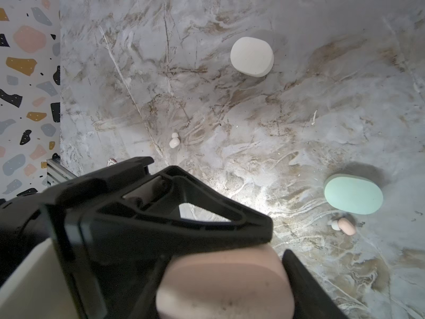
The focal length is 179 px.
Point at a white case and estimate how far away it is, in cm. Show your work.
Position in the image: (251, 56)
Endpoints: (230, 50), (273, 63)
Span in the image = sqrt((273 - 230)**2 + (63 - 50)**2) = 45 px
Actual span ~ 6.2 cm
Depth = focal length * actual span / span in the image = 179 * 6.2 / 45 = 24.7 cm
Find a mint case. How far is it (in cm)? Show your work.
Position in the image: (353, 194)
Endpoints: (349, 212), (358, 176)
Span in the image = sqrt((358 - 349)**2 + (212 - 176)**2) = 37 px
Actual span ~ 4.3 cm
Depth = focal length * actual span / span in the image = 179 * 4.3 / 37 = 20.8 cm
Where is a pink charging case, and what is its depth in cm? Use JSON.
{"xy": [223, 290], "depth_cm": 7.2}
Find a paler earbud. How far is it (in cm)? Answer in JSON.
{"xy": [174, 141], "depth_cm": 32.9}
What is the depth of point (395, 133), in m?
0.208
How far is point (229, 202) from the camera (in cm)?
10.3
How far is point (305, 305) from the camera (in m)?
0.069
